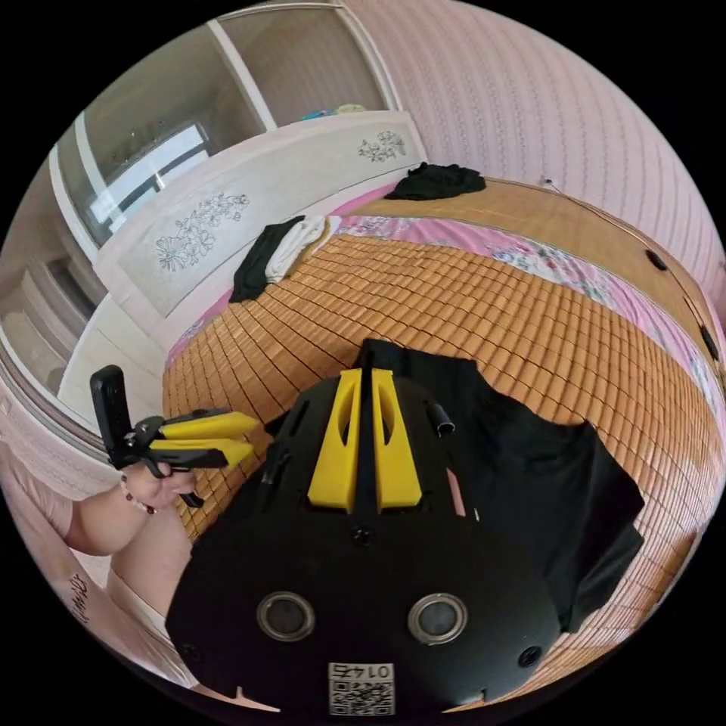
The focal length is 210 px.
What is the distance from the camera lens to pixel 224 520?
254 mm

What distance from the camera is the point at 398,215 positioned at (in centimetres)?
72.6

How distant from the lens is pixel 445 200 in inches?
28.66

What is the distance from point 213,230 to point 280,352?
70.8cm

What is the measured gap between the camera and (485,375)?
28.7 centimetres

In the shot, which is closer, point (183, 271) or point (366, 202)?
point (183, 271)

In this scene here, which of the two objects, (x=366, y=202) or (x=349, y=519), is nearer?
(x=349, y=519)

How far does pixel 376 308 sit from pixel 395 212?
2.097ft

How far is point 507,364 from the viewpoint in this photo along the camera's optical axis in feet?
0.930

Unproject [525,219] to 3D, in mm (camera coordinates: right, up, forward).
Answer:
(576, 541, 508)

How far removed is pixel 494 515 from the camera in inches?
7.24

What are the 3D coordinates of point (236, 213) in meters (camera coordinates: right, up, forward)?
(-0.533, 0.656, 0.644)

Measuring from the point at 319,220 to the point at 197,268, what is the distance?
543mm

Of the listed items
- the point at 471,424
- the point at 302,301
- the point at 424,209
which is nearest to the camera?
the point at 471,424

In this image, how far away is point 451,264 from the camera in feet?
1.457

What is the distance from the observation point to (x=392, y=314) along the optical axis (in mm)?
400

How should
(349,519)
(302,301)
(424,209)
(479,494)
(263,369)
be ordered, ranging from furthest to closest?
1. (424,209)
2. (302,301)
3. (263,369)
4. (479,494)
5. (349,519)

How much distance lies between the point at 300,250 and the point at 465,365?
660 millimetres

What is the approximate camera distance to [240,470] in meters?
0.307

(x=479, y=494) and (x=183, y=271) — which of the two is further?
(x=183, y=271)

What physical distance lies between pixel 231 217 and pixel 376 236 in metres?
0.616

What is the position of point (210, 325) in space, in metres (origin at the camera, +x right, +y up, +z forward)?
(-0.569, 0.170, 0.657)

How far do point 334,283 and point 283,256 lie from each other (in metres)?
0.240
